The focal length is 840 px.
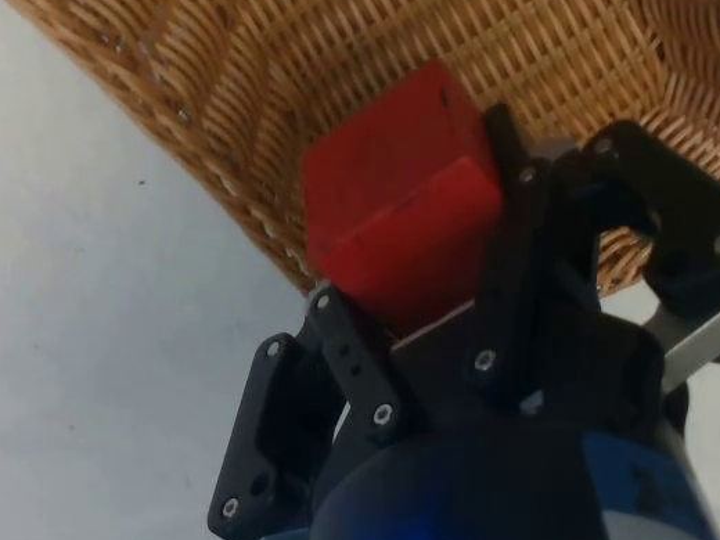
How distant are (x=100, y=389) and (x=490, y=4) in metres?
0.288

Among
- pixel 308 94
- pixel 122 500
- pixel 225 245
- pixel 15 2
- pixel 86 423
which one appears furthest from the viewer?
pixel 122 500

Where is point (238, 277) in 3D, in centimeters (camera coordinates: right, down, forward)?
(-6.0, 0.4, 41.5)

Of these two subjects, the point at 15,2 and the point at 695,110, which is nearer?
the point at 15,2

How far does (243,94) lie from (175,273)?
5.02 inches

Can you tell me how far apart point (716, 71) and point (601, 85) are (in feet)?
0.144

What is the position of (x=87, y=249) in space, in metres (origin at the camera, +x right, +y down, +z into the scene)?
(-0.127, -0.009, 0.393)

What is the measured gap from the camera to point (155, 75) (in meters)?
0.277

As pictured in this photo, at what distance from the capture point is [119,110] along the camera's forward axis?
346 millimetres

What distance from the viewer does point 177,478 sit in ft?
1.712

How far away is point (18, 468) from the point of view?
49.8 cm

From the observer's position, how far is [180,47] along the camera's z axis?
28.6 cm

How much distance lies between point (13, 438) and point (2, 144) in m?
0.202

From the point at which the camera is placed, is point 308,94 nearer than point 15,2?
No

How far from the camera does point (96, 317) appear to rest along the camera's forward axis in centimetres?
42.2

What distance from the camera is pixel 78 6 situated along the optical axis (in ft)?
0.841

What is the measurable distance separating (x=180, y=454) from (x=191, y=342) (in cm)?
10.0

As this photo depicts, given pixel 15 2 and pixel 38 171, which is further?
pixel 38 171

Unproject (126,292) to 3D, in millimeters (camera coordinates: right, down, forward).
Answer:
(-115, 11, 413)

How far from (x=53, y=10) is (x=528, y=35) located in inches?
6.80

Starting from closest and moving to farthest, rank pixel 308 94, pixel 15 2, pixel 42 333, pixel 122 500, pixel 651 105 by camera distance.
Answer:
pixel 15 2 → pixel 308 94 → pixel 651 105 → pixel 42 333 → pixel 122 500

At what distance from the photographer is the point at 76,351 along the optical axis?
43.7 cm

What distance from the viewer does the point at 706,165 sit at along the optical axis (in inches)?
13.52
